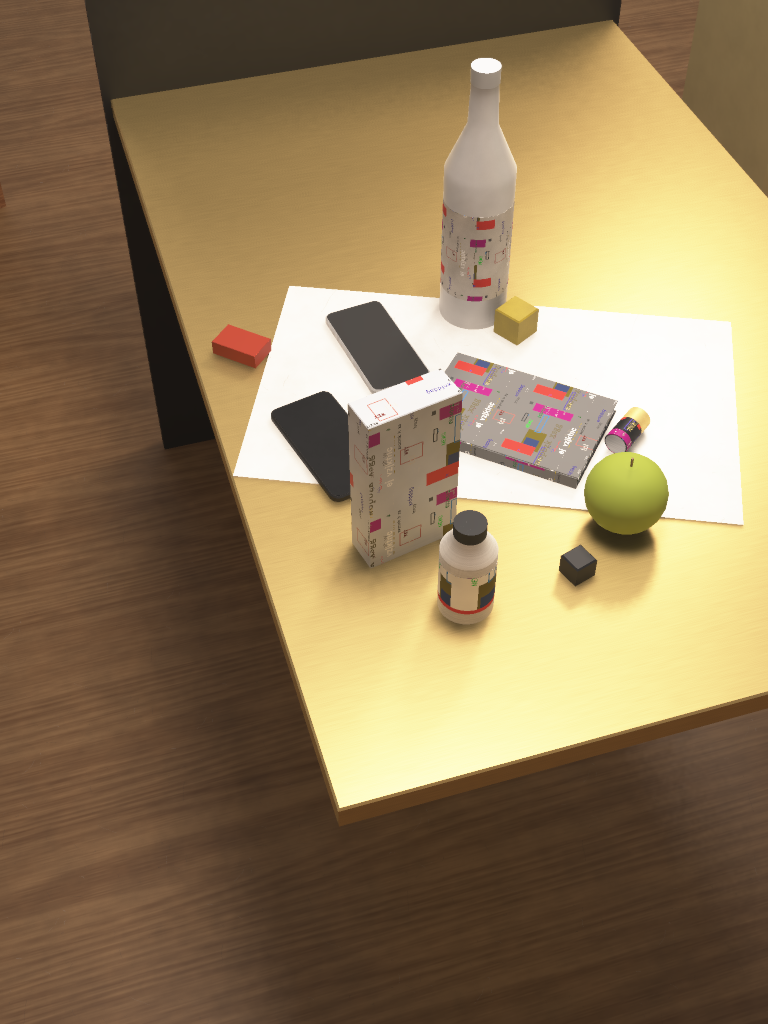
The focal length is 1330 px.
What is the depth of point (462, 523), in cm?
115.4
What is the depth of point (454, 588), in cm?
118.5
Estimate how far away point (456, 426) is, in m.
1.185
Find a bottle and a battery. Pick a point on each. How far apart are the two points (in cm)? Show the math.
Bottle: at (477, 209), depth ≈ 138.1 cm
Battery: at (627, 430), depth ≈ 135.1 cm
Offset across the image ≈ 27.6 cm
Depth offset = 138.1 - 135.1 = 3.0 cm
Straight-line distance = √(offset across the image² + depth offset²) = √(27.6² + 3.0²) = 27.8 cm
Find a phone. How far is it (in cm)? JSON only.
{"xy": [375, 345], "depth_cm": 146.8}
